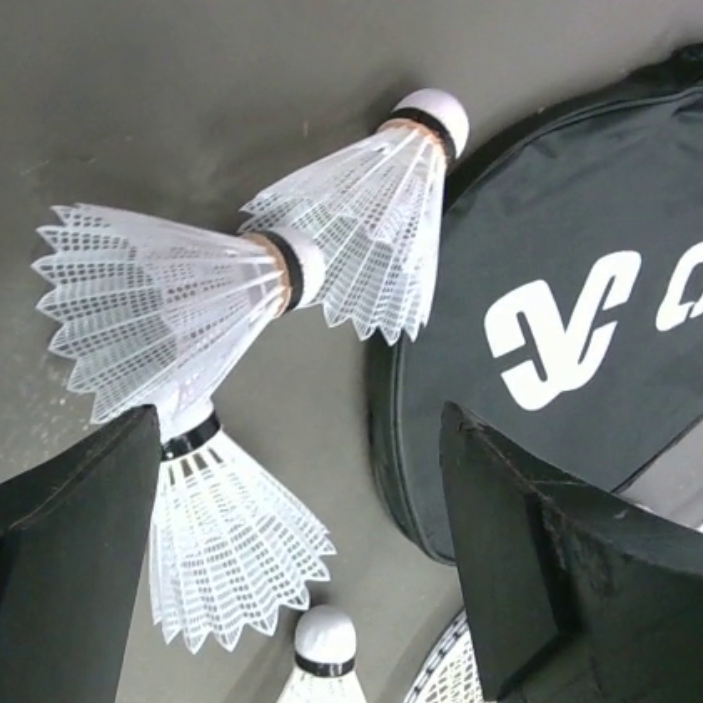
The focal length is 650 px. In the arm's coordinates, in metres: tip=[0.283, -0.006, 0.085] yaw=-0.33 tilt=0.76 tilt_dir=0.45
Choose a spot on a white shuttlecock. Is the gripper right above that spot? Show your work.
White shuttlecock: pixel (368, 202)
Where the gripper would land: (225, 372)
Gap right in the picture ≈ 0.044 m
Gap up in the picture ≈ 0.041 m
Picture right, in the arm's axes = (cos(yaw), sin(yaw)) = (cos(-0.33), sin(-0.33)) = (0.946, -0.324)
Picture up, in the arm's axes = (-sin(yaw), cos(yaw)) = (0.324, 0.946)
Move = gap right × picture right + gap up × picture up = 0.044 × (0.946, -0.324) + 0.041 × (0.324, 0.946) = (0.055, 0.025) m
New position = tip + move = (0.283, -0.006) + (0.055, 0.025) = (0.338, 0.019) m
Distance to move = √(0.055² + 0.025²) = 0.060 m
Lined up (within 0.02 m)? 0.060 ≥ 0.02, so no
